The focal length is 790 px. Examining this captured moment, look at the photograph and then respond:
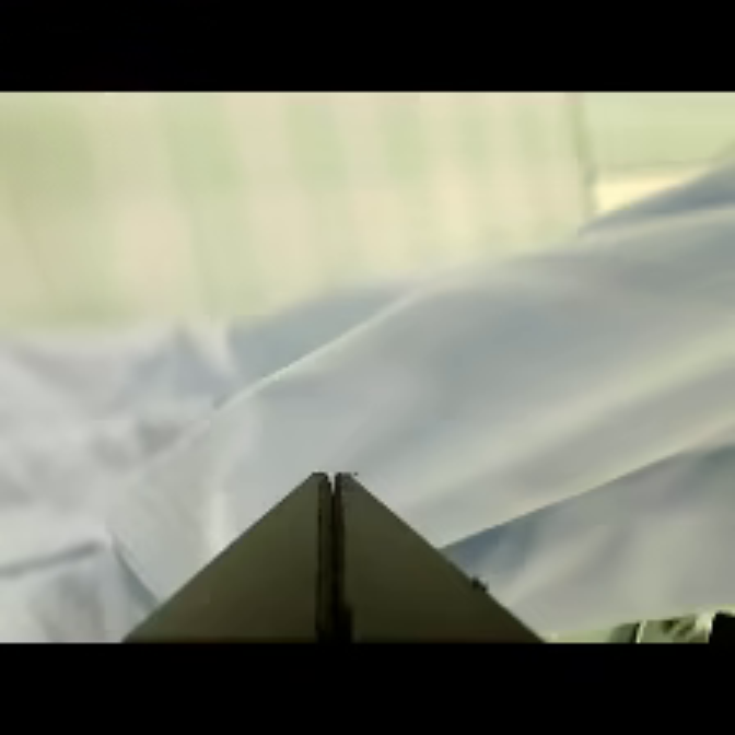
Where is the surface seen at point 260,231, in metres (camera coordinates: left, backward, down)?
(0.039, -0.381, -0.072)

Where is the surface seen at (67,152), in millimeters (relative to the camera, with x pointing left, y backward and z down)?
(107, -305, -88)

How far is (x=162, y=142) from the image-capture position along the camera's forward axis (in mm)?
338

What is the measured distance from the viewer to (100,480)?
31.8 cm

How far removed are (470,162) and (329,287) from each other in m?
0.18

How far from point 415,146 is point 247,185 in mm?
150

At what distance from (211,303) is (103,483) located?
0.309ft

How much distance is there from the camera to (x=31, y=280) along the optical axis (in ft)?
0.97

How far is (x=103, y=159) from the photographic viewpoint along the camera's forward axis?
12.48 inches

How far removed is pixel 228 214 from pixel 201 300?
44 millimetres

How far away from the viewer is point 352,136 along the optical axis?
437mm

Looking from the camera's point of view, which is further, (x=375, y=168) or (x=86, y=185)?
(x=375, y=168)

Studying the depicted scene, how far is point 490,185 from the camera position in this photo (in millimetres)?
546

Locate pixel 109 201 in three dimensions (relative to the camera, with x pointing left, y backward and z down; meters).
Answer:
(0.094, -0.320, -0.073)

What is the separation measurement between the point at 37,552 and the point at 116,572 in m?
0.04

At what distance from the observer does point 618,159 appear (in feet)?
2.17

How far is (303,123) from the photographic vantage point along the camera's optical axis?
40.3 centimetres

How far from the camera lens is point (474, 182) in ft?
1.74

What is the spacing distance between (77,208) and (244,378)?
10.8 centimetres

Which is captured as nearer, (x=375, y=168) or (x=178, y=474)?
(x=178, y=474)

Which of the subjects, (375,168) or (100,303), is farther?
(375,168)
